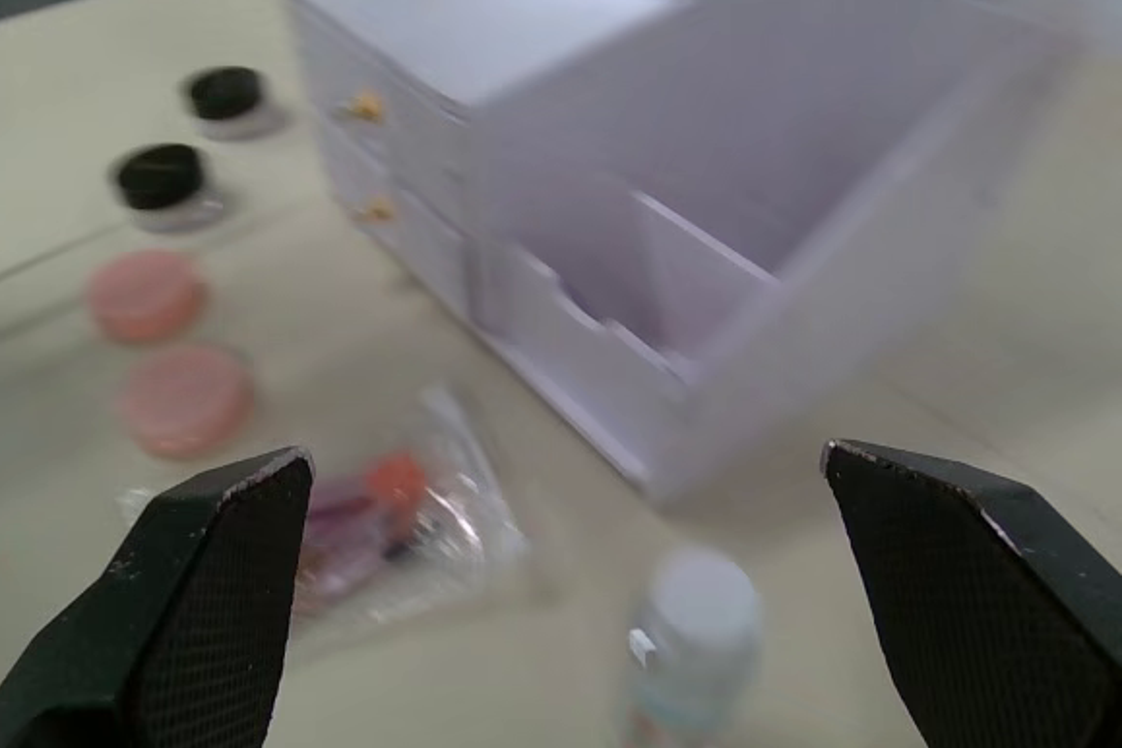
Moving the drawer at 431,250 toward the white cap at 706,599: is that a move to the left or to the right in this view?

Right.

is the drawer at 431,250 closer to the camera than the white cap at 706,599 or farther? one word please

Farther.

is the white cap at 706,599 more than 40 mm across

No.

